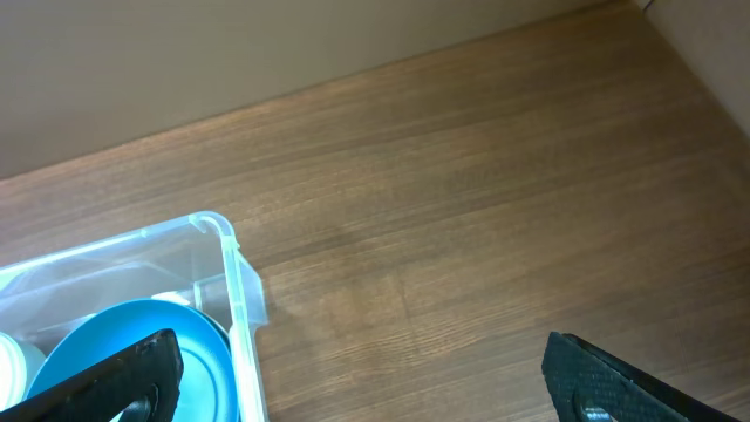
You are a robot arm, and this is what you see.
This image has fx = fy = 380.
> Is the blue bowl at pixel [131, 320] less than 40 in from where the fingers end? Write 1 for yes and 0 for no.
1
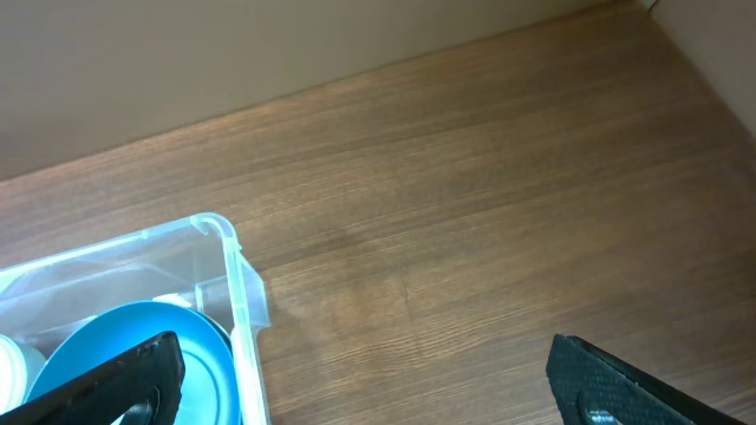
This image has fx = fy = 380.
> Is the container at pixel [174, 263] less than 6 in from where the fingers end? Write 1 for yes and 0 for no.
0
